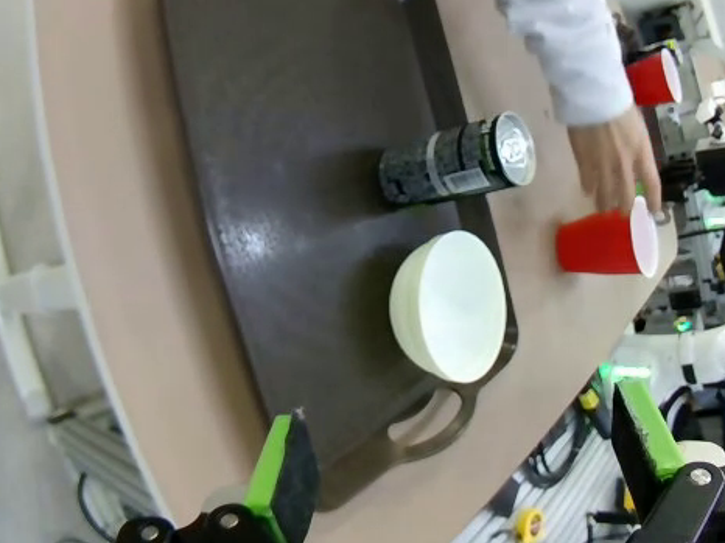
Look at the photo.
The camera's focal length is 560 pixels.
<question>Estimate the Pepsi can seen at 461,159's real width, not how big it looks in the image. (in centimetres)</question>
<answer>4.7 centimetres</answer>
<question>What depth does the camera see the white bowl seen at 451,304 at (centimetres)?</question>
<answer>40.5 centimetres</answer>
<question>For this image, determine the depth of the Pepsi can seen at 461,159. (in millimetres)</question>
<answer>375 millimetres</answer>
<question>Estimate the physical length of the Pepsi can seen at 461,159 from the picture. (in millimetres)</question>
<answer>120 millimetres</answer>
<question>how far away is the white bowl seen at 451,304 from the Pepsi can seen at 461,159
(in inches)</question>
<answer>4.2 inches</answer>
